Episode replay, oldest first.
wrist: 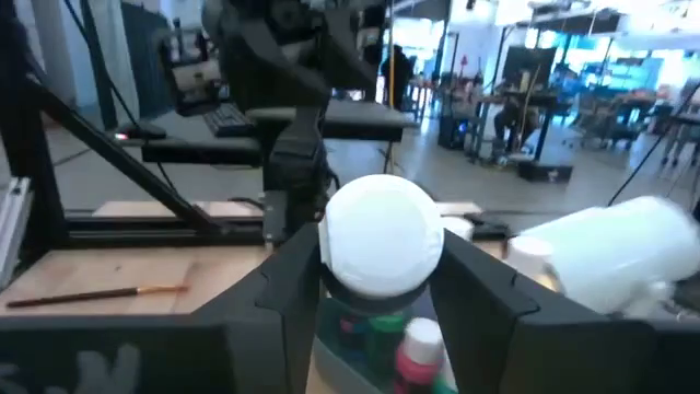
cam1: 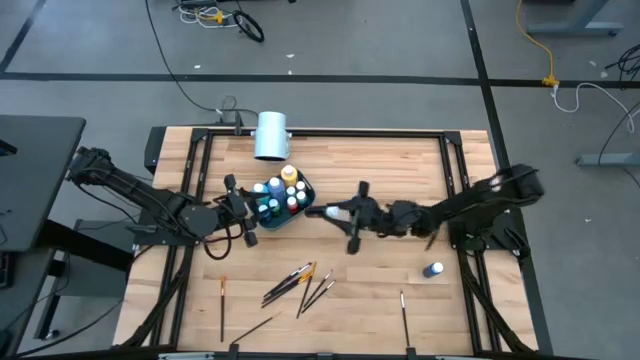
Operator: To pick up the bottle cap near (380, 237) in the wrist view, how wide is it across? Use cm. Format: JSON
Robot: {"result_cm": 3.0}
